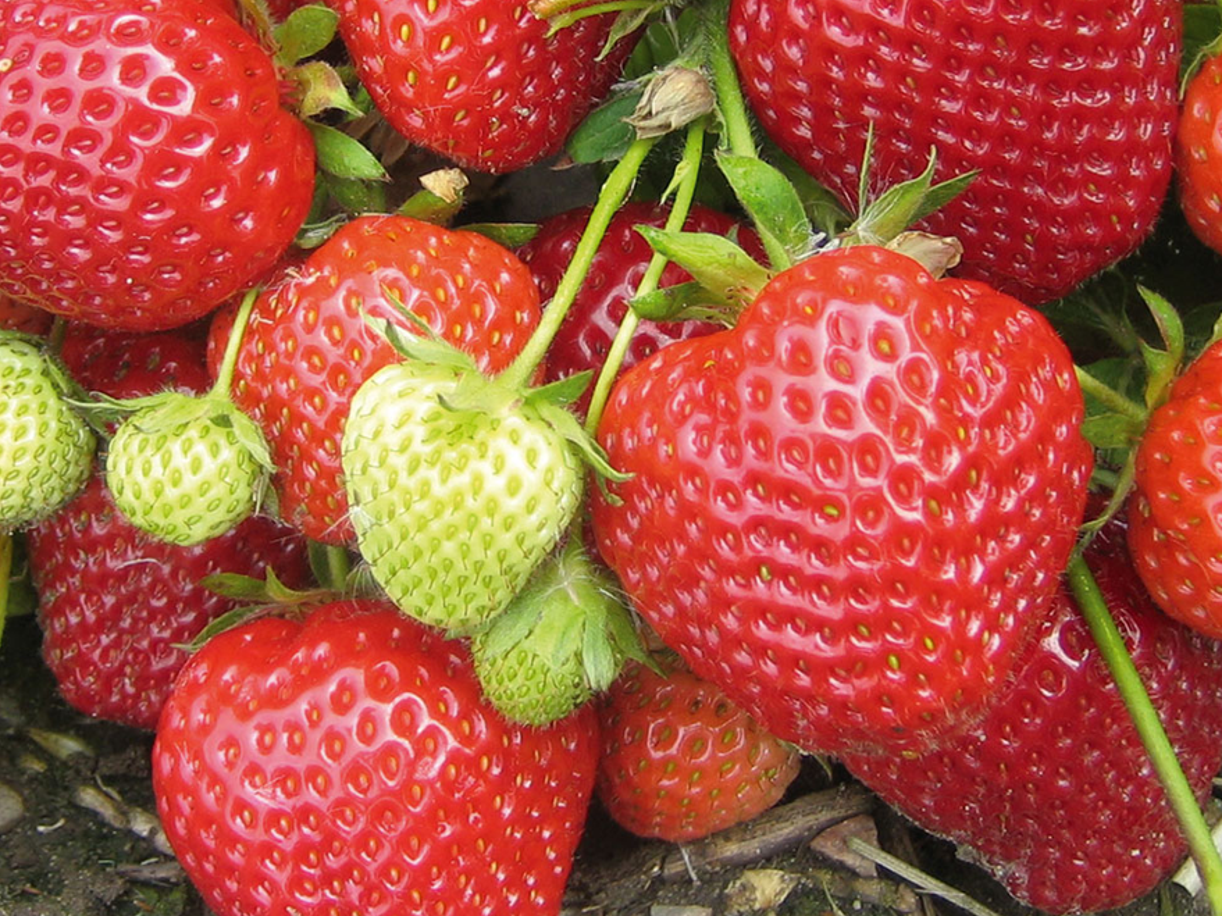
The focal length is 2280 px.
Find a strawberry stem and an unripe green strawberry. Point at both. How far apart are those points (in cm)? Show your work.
Strawberry stem: pixel (649, 275), depth ≈ 19.3 cm
Unripe green strawberry: pixel (455, 488), depth ≈ 17.9 cm
Offset across the image ≈ 2.4 cm
Depth offset = 19.3 − 17.9 = 1.4 cm
Total distance = √(offset across the image² + depth offset²) = √(2.4² + 1.4²) = 2.8 cm
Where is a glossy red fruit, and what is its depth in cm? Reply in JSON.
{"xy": [848, 496], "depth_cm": 17.4}
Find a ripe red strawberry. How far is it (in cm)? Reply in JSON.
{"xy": [984, 34], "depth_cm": 19.0}
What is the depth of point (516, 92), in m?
0.203
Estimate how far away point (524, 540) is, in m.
0.182
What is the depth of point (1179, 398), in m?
0.196
